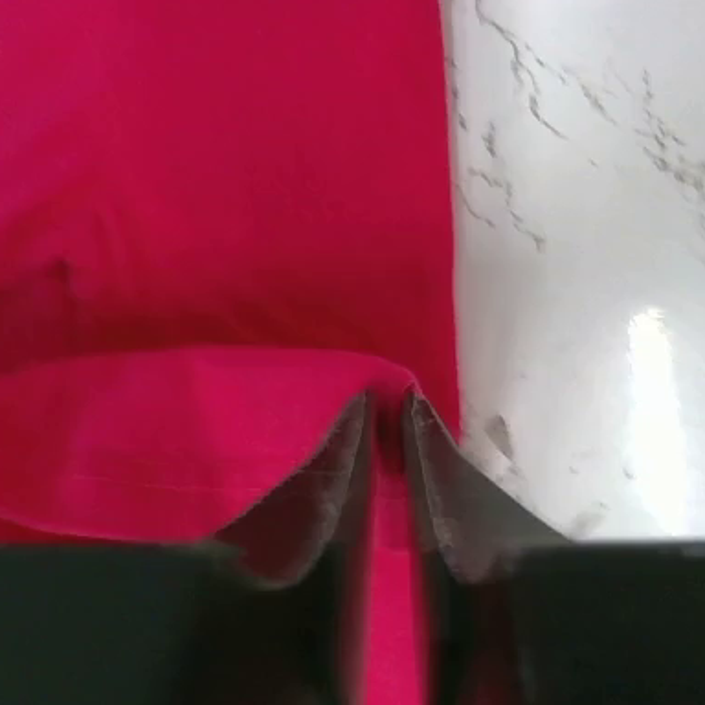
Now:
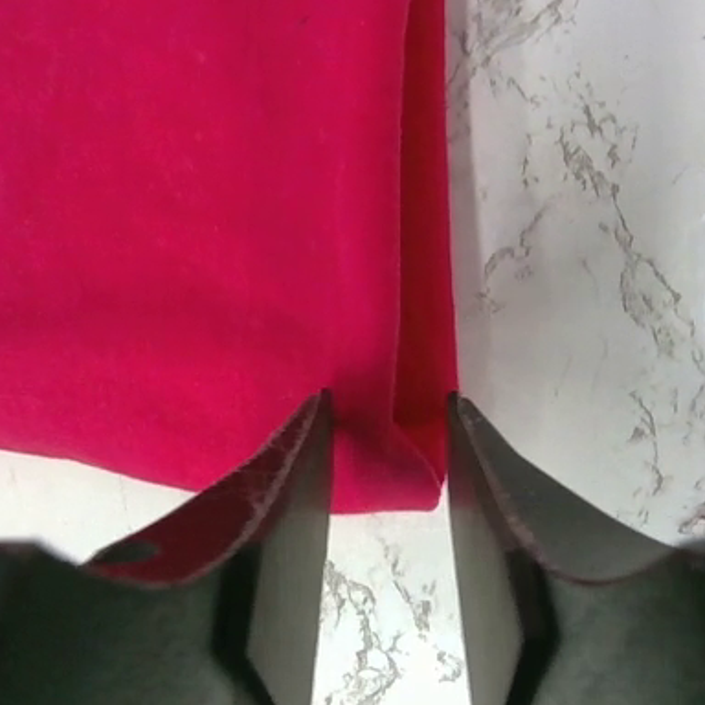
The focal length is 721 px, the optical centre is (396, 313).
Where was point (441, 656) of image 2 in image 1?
out of view
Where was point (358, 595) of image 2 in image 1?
out of view
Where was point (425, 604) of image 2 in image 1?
out of view
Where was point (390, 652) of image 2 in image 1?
out of view
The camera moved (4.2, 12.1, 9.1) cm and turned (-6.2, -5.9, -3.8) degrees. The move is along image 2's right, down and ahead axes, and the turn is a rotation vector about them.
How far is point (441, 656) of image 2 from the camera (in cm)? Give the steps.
Match in image 1: out of view, so can't triangulate
Estimated depth: about 19.3 cm
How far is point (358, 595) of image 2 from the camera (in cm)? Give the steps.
Match in image 1: out of view, so can't triangulate
Estimated depth: about 19.6 cm
